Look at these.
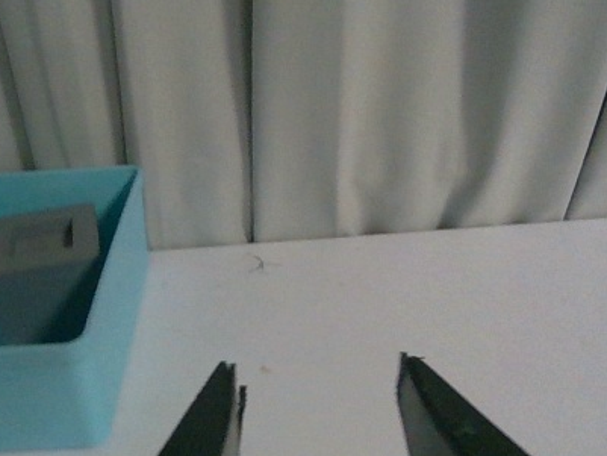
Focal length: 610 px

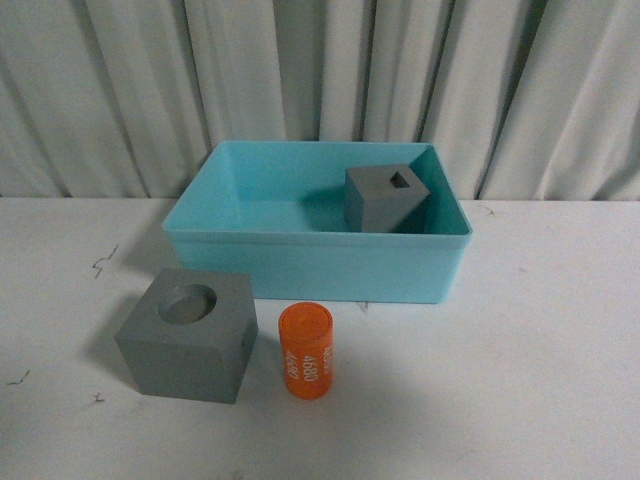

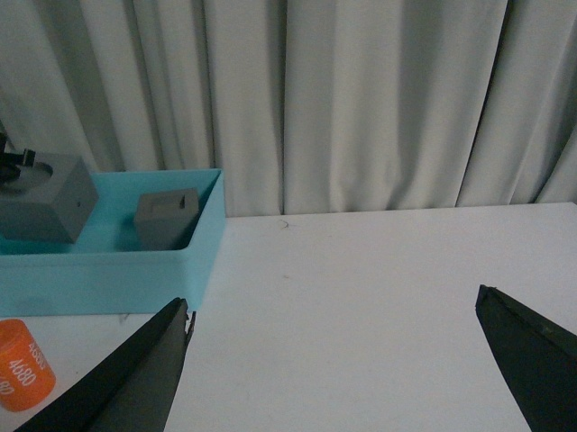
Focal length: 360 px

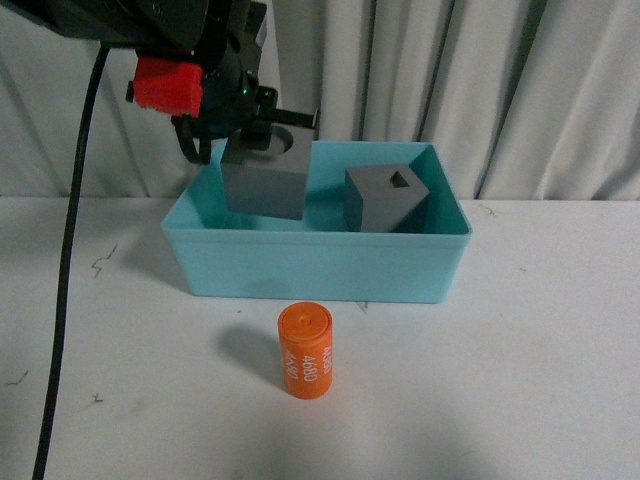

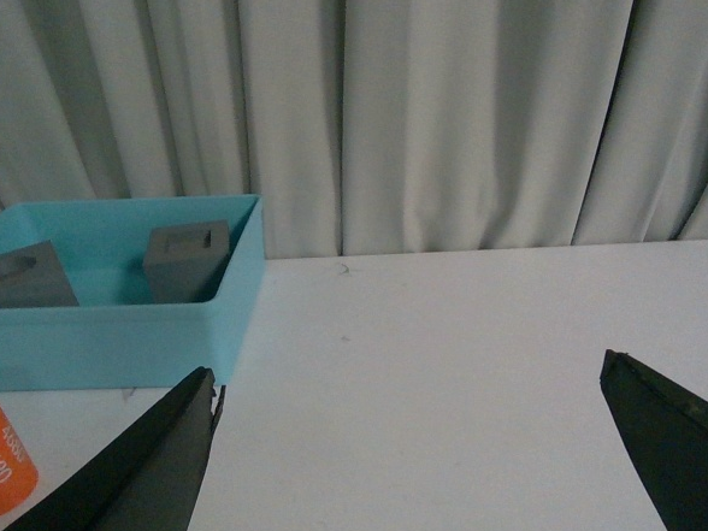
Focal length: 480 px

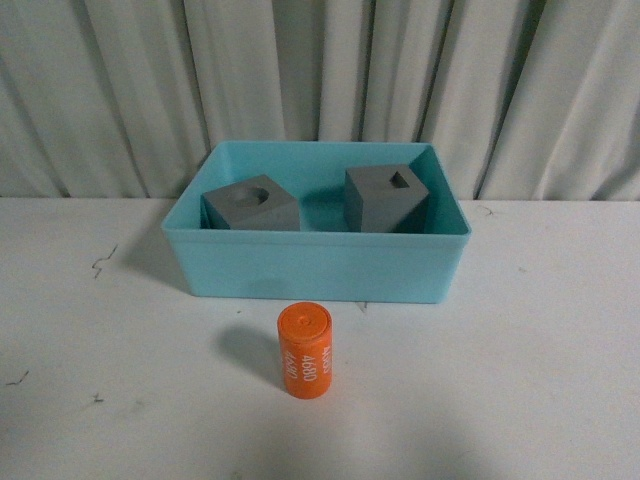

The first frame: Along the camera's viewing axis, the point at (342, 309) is 53.0 centimetres out.
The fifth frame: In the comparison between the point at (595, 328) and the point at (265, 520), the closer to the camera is the point at (265, 520).
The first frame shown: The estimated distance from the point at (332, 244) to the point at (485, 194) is 15.9 centimetres.
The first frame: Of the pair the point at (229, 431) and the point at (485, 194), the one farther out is the point at (485, 194).
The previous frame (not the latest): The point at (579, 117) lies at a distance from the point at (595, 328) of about 24.3 centimetres.
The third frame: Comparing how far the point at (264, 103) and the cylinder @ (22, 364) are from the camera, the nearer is the cylinder @ (22, 364).
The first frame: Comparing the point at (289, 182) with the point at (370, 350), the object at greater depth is the point at (289, 182).
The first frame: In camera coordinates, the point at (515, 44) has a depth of 52.2 centimetres.
